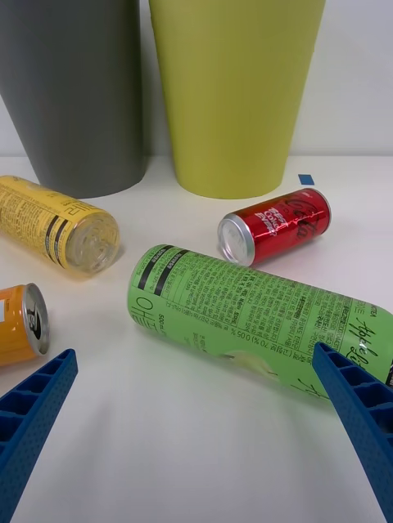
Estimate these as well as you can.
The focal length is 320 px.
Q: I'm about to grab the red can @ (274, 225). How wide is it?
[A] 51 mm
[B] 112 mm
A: [A]
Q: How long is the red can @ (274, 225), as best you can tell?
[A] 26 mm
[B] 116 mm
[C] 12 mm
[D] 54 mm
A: [B]
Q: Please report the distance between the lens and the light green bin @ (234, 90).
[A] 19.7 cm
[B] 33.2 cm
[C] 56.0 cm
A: [B]
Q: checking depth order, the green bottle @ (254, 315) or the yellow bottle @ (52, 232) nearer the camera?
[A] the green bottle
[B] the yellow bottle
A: [A]
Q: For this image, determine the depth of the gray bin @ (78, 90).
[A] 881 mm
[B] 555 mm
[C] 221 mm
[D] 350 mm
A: [D]
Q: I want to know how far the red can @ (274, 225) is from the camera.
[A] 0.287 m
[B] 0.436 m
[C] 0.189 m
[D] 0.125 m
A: [A]
